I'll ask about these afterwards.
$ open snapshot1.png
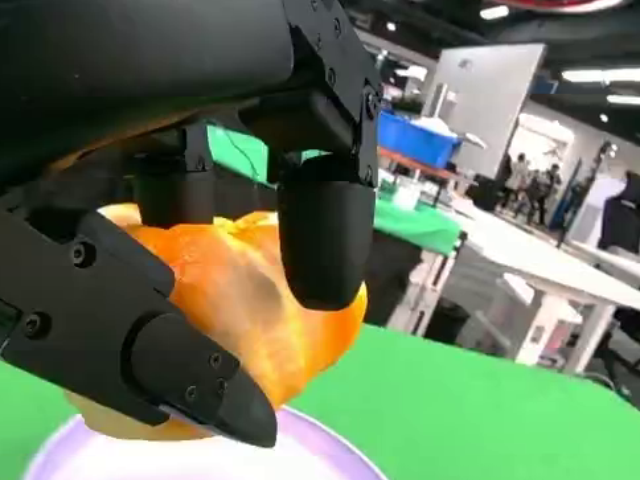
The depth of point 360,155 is 5.2 in.
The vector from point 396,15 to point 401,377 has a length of 252.3 in.
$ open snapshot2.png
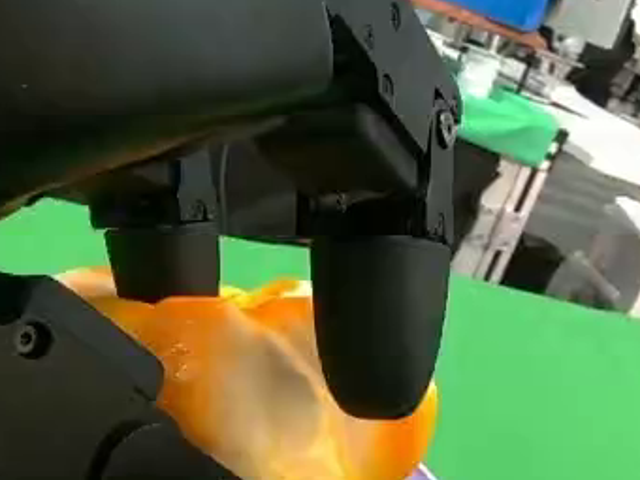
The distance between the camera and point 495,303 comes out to 22.2 in.
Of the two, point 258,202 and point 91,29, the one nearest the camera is point 91,29.
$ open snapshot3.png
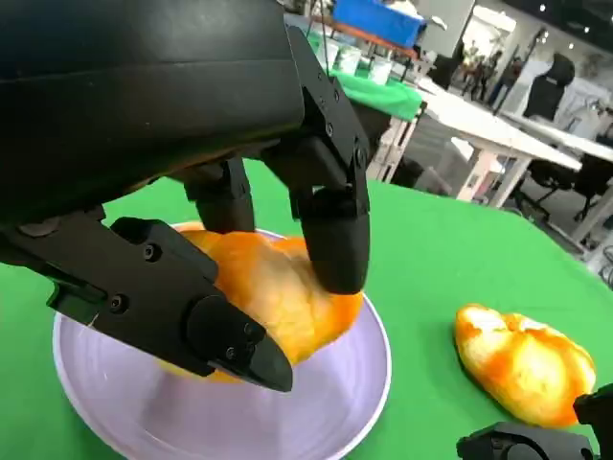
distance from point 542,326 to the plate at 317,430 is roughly 8.8 in
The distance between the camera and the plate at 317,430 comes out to 8.1 in.
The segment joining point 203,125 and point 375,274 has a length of 12.4 in.
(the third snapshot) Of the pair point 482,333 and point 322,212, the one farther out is point 482,333.
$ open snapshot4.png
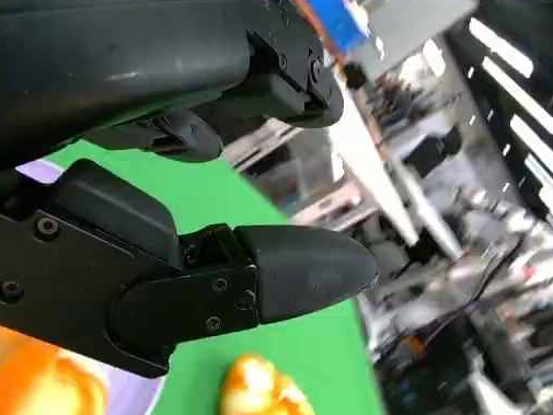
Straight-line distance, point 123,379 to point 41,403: 4.4 in.
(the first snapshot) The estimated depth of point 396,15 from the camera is 244.0 in.
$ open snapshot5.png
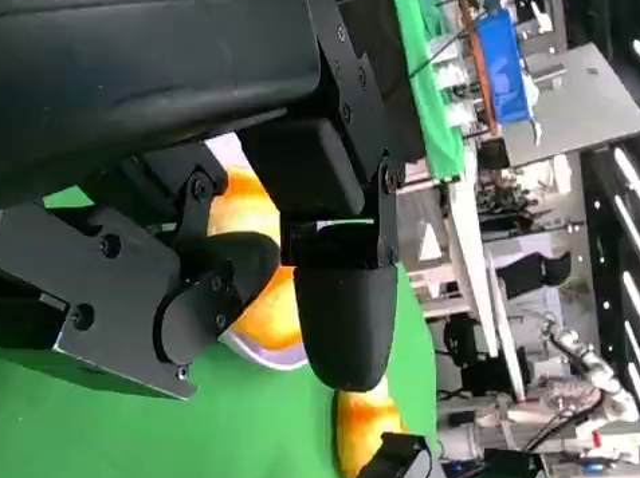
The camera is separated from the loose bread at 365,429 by 15.7 in.
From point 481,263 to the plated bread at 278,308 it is 62.2 in.
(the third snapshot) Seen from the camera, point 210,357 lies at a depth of 3.9 in.
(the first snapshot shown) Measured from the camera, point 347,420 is 16.2 in away.
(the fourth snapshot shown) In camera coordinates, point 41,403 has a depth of 6.9 in.
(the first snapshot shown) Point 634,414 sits 25.1 in from the camera.
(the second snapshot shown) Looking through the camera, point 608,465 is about 15.3 in away.
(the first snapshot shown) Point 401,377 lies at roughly 20.3 in from the camera.
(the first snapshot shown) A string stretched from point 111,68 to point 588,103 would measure 252.5 in.
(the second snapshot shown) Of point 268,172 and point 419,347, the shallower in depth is point 419,347.
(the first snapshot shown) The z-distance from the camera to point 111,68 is 2.5 in.
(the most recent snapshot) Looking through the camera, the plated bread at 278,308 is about 10.4 in away.
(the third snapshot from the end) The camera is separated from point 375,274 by 14.4 in.
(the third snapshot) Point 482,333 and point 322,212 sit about 8.3 in from each other.
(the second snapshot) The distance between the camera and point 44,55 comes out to 2.5 in.
